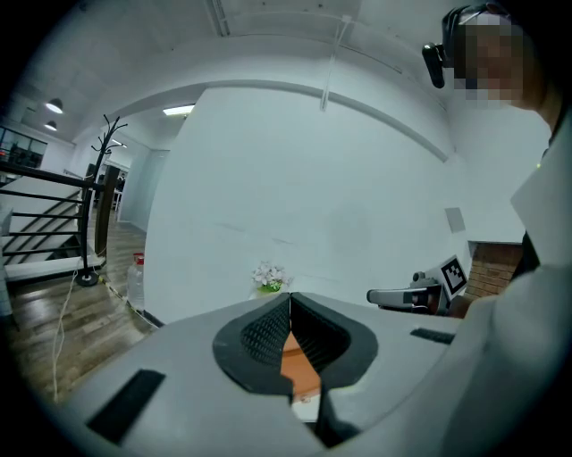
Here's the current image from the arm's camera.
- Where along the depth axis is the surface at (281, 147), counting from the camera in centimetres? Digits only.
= 76.7
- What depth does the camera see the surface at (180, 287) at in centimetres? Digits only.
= 76.7
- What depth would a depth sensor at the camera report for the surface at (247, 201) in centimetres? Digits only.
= 76.5
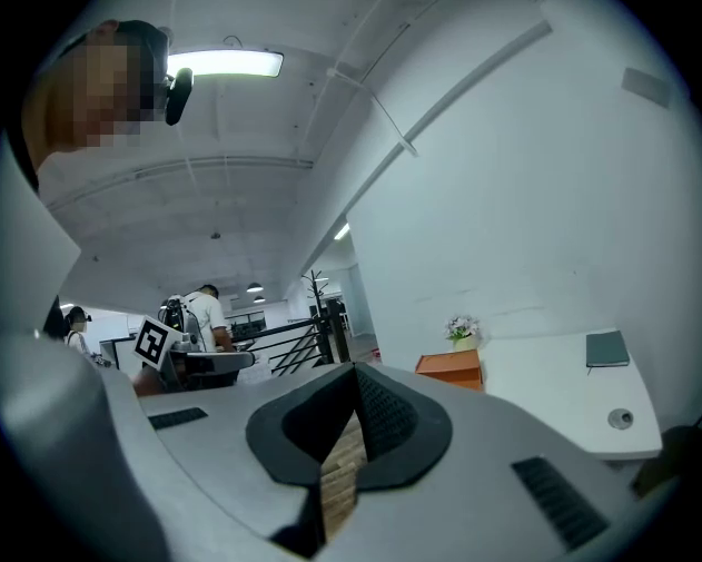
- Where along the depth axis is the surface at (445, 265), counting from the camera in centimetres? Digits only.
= 94.8
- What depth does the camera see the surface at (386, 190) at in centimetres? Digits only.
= 127.6
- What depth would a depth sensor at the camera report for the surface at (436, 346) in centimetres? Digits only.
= 107.5
